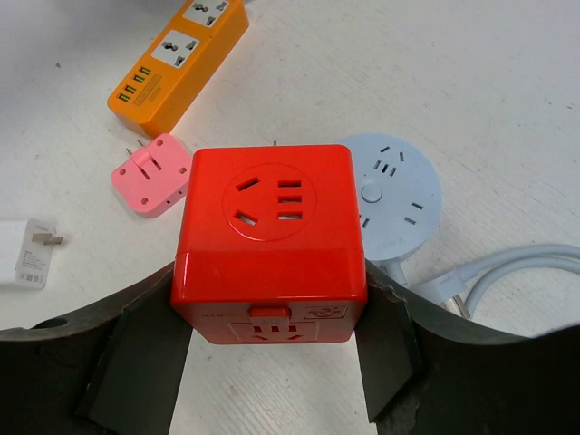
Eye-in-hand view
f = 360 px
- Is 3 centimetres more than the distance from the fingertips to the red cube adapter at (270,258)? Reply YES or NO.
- NO
